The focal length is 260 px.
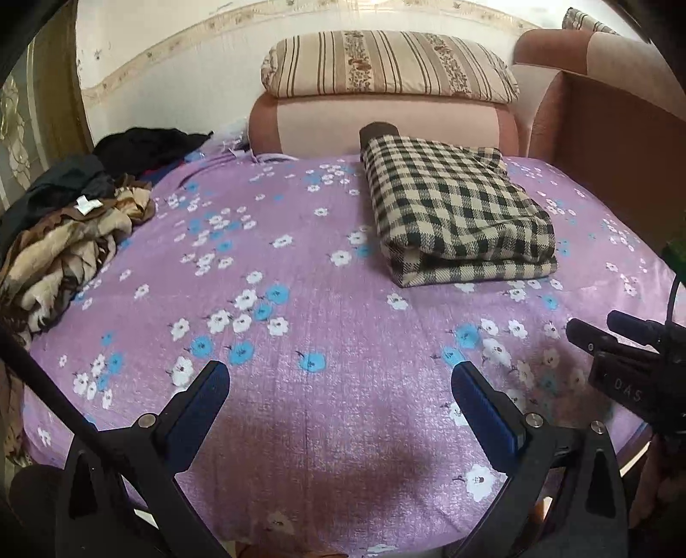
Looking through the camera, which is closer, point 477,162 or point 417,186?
point 417,186

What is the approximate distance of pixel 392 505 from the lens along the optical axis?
0.383 ft

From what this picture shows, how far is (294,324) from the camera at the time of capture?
22.3cm

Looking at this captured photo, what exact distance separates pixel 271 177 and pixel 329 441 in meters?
0.516

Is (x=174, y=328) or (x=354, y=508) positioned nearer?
(x=354, y=508)

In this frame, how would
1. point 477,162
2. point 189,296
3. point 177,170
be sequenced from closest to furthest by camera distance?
point 189,296, point 477,162, point 177,170

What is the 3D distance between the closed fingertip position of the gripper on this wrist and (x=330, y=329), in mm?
86

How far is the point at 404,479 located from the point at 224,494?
117mm

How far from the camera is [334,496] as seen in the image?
0.123m

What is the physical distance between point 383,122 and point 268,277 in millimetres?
372

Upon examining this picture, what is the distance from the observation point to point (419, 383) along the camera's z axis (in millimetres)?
173

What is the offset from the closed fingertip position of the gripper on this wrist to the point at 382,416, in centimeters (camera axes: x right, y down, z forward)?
(2.8, 5.1, 2.8)

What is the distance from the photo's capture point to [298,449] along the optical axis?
146 millimetres

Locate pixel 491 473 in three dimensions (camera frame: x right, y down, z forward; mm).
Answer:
(98, 121, 118)

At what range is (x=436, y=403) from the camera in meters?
0.160

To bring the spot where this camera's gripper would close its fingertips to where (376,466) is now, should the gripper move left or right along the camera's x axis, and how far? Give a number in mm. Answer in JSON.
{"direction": "right", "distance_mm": 23}

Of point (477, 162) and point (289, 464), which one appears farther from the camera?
point (477, 162)

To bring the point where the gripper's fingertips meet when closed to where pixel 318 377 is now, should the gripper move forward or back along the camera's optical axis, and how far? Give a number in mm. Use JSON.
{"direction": "forward", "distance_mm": 53}

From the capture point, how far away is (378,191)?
29.6 cm

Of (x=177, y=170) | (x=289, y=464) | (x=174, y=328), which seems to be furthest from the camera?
(x=177, y=170)

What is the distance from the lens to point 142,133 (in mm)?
540

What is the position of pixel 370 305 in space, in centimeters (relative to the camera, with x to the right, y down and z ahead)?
(2.7, 1.6, 23.3)

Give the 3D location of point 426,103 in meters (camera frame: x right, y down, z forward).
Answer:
(0.228, -0.488, 0.548)

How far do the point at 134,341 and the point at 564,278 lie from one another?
495mm

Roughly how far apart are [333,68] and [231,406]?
28.60 inches

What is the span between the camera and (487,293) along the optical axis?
0.751ft

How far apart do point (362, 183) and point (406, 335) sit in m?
0.325
